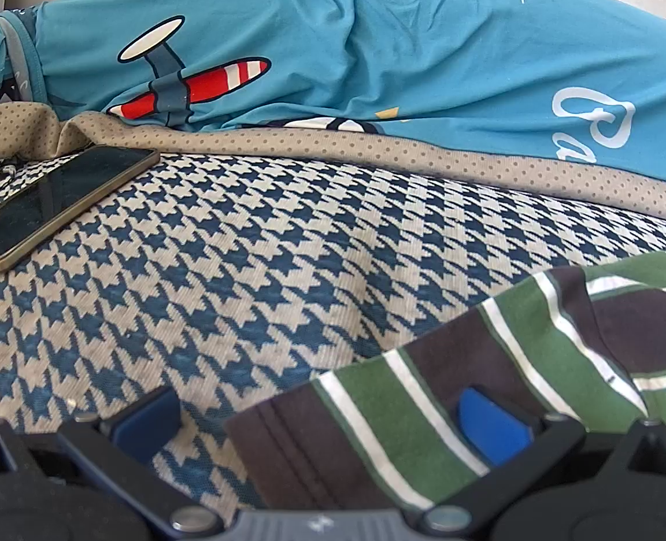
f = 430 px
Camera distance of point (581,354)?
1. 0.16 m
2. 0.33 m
1
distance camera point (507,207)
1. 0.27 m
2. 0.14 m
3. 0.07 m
1
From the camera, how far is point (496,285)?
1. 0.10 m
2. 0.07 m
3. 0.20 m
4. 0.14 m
3
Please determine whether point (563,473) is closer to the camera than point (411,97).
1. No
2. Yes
2
